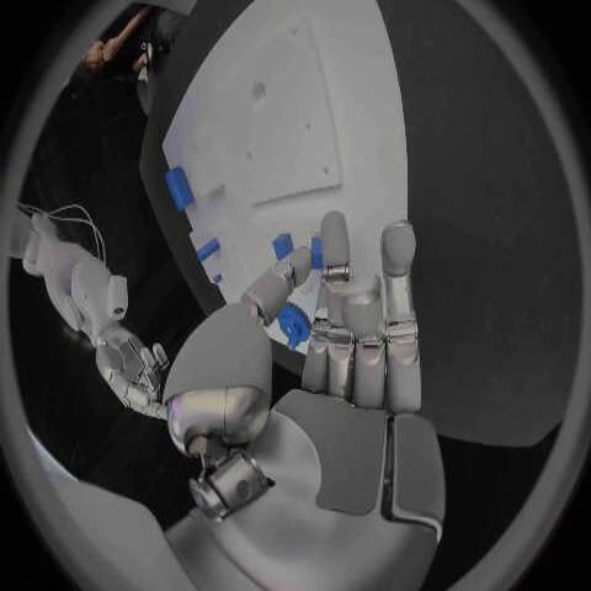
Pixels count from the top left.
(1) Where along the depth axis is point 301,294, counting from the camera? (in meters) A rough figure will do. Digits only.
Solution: 0.22
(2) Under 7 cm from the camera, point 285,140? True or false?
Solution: false
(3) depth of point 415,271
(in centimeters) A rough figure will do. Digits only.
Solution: 13
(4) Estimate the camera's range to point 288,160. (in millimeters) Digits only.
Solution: 128
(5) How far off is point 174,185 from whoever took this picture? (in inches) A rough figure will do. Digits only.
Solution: 8
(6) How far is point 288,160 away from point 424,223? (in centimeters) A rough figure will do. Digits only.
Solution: 12
